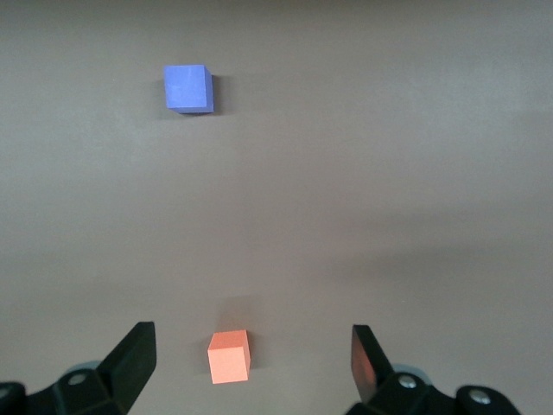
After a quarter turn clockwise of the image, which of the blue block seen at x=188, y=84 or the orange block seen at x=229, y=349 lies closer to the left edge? the orange block
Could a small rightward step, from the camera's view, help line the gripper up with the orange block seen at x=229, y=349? no
